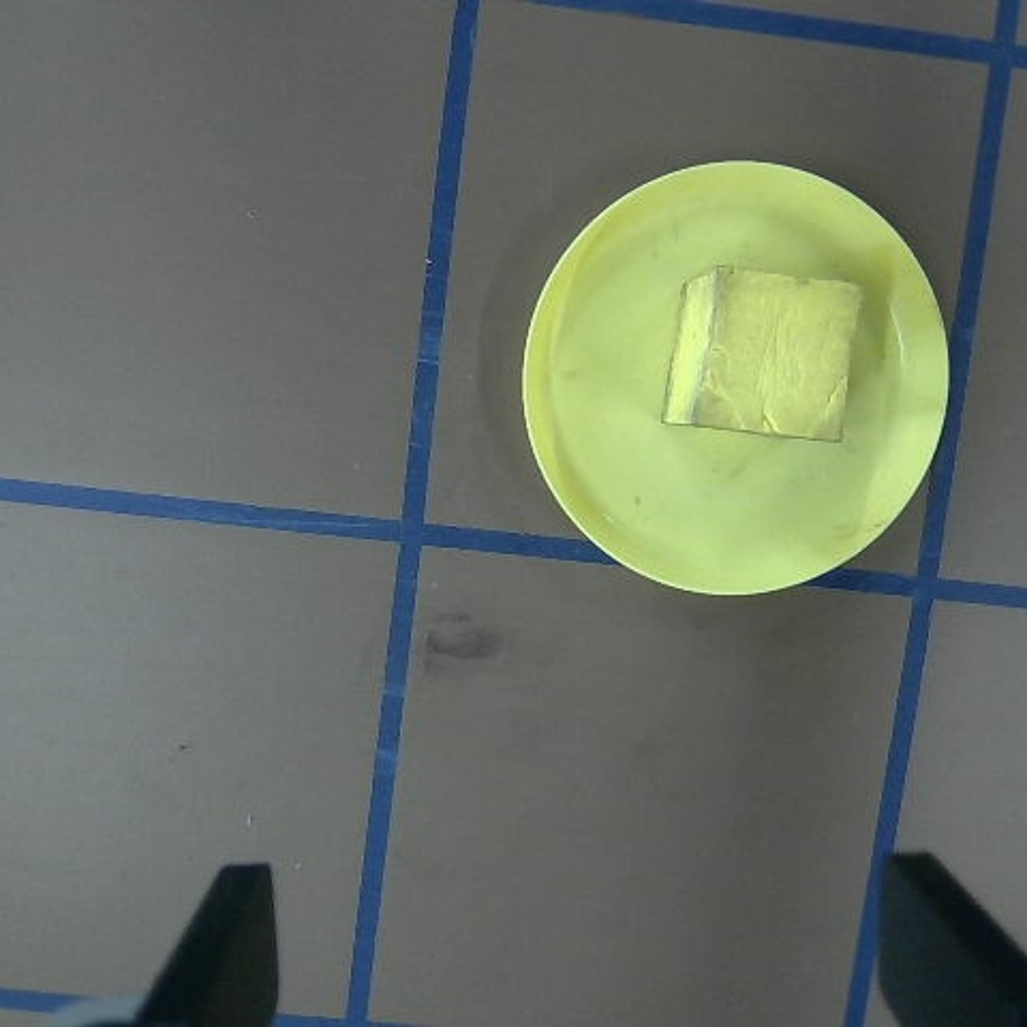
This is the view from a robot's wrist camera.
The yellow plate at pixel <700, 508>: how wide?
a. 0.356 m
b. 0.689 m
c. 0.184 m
c
